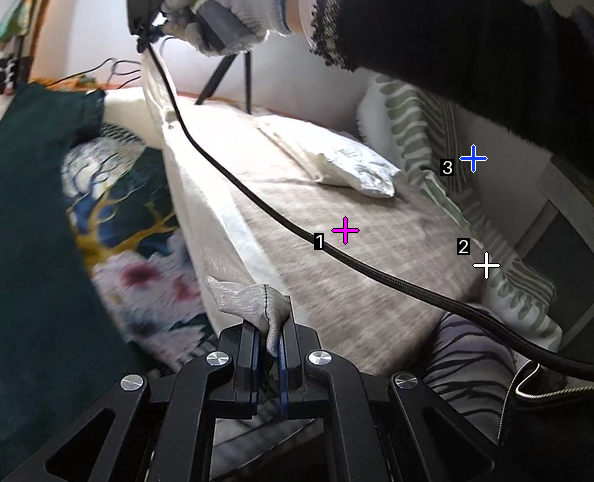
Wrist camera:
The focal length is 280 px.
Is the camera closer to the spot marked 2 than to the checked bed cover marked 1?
no
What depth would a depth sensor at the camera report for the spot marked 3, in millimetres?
1158
